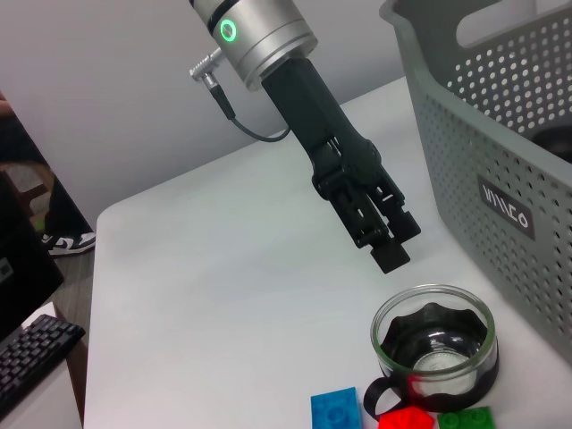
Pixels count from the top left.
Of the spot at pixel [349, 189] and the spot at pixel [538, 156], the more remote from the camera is the spot at pixel [349, 189].
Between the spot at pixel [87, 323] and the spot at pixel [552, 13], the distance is 163.2 cm.
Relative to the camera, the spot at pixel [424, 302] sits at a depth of 37.2 cm.
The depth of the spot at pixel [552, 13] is 46.6 cm.
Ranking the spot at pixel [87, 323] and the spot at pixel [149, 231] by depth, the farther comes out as the spot at pixel [87, 323].
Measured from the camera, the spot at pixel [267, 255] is 53.5 cm away.
